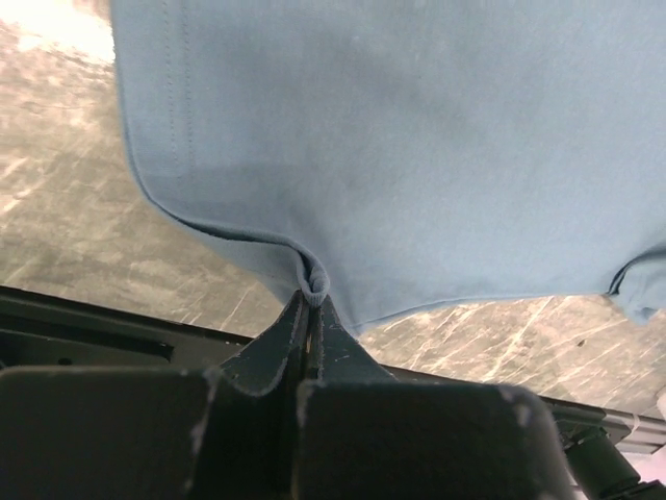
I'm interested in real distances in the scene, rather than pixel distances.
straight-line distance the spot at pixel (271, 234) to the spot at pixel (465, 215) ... 11 cm
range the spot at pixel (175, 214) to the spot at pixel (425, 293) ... 16 cm
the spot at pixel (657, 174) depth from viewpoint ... 26 cm
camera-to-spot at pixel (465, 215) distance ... 23 cm
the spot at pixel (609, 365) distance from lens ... 42 cm
